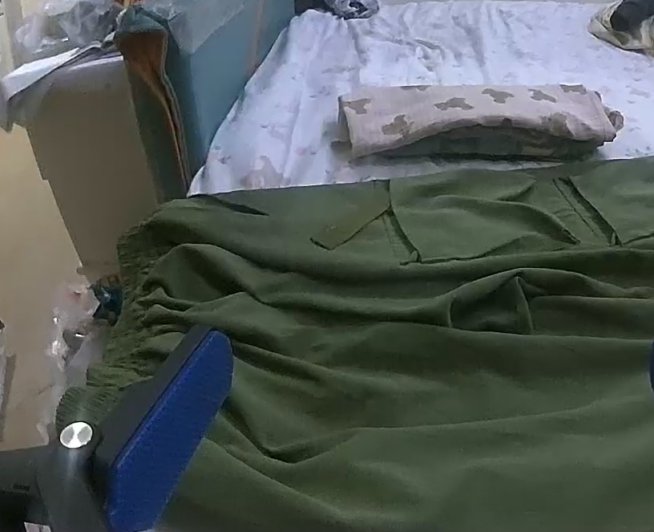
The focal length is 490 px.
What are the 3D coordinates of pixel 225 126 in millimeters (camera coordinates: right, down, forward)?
(-141, -180, 635)

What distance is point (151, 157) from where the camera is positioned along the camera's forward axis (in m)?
0.578

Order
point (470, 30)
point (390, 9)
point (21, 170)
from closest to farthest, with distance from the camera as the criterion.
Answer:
point (470, 30) < point (390, 9) < point (21, 170)

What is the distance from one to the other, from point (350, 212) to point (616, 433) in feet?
1.039

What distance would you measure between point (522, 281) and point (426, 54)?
75.1 centimetres

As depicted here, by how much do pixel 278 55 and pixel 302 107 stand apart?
0.273 metres

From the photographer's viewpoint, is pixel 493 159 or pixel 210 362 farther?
pixel 493 159

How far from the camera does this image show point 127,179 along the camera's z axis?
821 mm

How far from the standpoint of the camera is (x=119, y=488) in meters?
0.072

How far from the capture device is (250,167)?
564mm

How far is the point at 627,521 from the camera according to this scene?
198 mm

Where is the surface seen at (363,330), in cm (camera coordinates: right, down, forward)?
(2.6, 4.8, 36.2)

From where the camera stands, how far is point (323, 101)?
71.9cm

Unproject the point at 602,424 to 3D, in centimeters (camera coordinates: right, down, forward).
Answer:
(16.8, 10.9, 27.0)

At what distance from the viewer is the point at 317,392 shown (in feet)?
1.090

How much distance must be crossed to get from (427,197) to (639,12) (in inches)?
39.24

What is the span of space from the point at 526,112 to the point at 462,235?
20.3cm

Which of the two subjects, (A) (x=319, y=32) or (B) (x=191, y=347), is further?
(A) (x=319, y=32)

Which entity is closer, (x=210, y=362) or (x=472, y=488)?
(x=210, y=362)

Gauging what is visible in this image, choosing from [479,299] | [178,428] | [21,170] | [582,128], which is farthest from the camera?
[21,170]

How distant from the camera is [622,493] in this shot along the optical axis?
210mm

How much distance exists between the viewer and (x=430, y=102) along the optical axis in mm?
569

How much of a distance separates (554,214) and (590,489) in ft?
1.096
